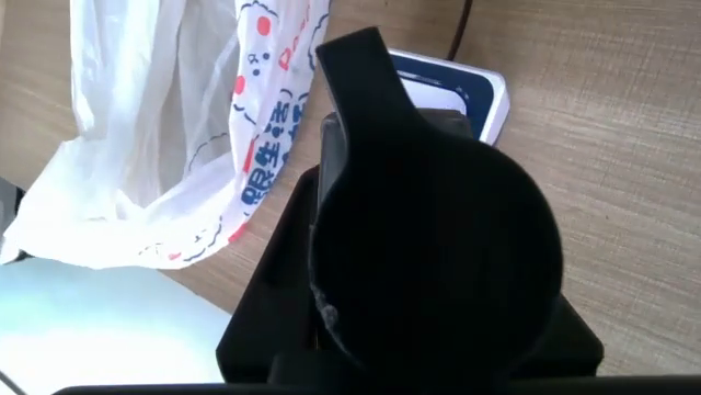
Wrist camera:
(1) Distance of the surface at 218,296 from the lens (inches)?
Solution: approximately 13.0in
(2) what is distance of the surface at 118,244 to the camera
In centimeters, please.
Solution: approximately 24.9cm
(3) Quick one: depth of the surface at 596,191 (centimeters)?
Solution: approximately 21.2cm
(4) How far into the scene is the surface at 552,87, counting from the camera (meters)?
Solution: approximately 0.223m
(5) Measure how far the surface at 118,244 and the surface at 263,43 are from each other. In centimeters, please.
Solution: approximately 17.0cm
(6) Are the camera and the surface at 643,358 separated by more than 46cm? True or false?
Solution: false
